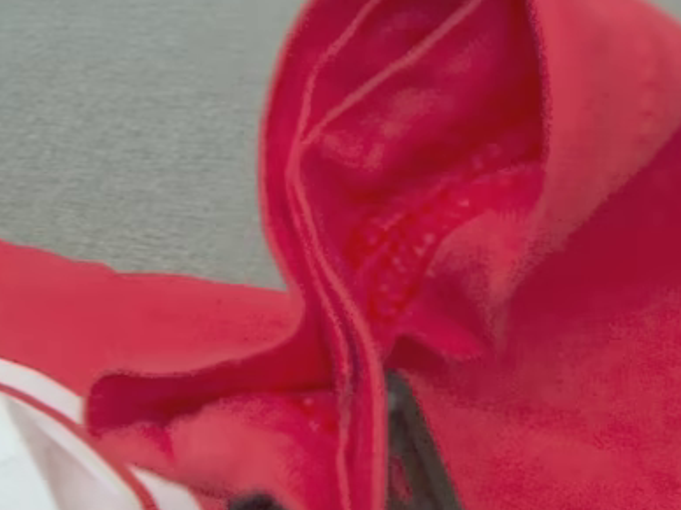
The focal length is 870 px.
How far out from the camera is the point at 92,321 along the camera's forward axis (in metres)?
0.22

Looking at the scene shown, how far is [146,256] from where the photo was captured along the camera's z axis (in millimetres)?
253

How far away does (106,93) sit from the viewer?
317 millimetres

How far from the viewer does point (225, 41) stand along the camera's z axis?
0.33 meters

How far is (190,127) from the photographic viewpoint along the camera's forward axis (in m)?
0.29

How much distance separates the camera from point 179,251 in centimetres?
25.2

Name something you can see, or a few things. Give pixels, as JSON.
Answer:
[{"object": "garment", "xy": [639, 388]}]

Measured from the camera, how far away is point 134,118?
302 mm

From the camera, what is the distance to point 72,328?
21.8 cm

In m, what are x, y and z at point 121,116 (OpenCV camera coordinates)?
(-0.076, -0.048, 0.305)

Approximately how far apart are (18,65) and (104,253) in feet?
0.41

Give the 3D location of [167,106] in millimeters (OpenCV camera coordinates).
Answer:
(-60, -51, 304)
